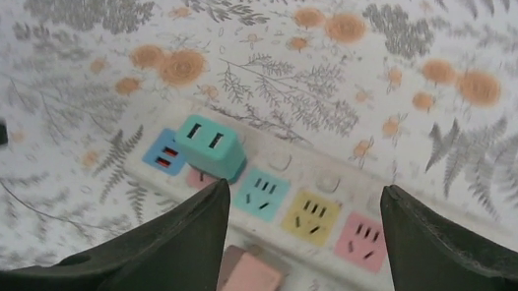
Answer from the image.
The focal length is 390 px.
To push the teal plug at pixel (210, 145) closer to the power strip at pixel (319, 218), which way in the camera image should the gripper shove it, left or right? right
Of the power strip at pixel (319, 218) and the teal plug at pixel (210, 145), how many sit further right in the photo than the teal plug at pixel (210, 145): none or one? one
